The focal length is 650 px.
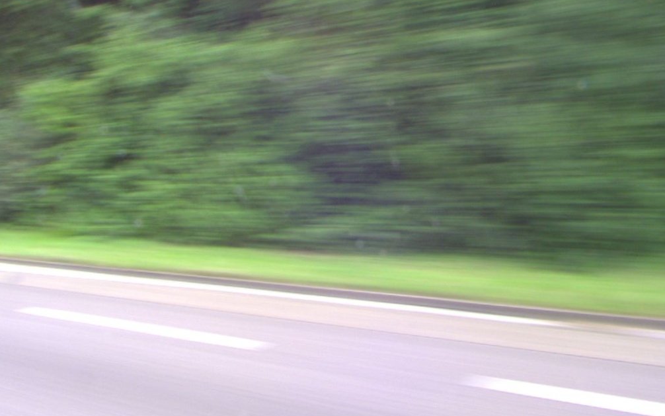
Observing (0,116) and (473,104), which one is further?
(0,116)

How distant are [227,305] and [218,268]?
2.38 metres

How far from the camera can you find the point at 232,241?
13581 millimetres

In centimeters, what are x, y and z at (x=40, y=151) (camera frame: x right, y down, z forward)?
(-790, -148, 1763)

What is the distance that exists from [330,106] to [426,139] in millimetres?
2027

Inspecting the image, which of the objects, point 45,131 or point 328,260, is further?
point 45,131

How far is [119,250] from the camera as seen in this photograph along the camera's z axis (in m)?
13.2

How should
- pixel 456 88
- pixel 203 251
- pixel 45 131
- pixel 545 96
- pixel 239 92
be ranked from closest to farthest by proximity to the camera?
pixel 545 96
pixel 456 88
pixel 203 251
pixel 239 92
pixel 45 131

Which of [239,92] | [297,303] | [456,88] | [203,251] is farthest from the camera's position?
[239,92]

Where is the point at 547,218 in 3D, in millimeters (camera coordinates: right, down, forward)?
(3285, 156, 9884)

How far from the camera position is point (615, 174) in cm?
975

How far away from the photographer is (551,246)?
10.3m

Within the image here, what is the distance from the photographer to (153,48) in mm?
16336

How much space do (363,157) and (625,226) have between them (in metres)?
4.43

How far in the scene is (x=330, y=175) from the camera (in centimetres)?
1263

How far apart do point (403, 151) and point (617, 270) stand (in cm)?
423

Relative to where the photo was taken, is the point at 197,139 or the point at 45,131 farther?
the point at 45,131

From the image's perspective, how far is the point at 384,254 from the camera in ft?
37.0

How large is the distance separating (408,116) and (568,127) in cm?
272

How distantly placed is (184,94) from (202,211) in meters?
2.91

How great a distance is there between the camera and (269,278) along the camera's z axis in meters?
10.0

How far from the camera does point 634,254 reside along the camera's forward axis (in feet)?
31.2

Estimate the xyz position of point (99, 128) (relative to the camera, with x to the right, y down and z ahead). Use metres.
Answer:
(-5.59, -1.84, 15.55)
